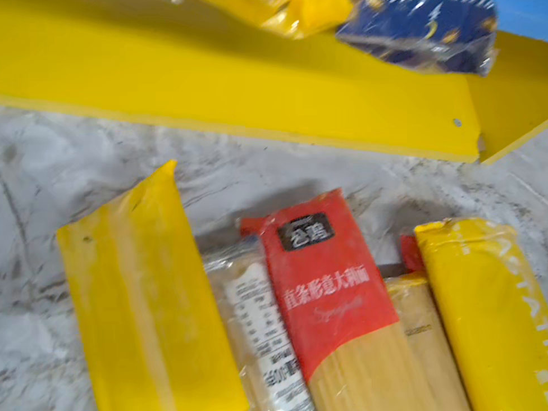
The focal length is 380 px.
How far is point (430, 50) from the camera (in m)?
0.173
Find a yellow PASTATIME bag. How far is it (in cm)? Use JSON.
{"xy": [168, 391], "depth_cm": 20.8}
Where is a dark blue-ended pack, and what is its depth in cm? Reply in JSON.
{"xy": [423, 21], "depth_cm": 16.5}
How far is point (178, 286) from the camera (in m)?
0.221
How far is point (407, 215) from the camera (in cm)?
34.5
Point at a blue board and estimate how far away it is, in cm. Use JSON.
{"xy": [535, 7], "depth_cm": 23.7}
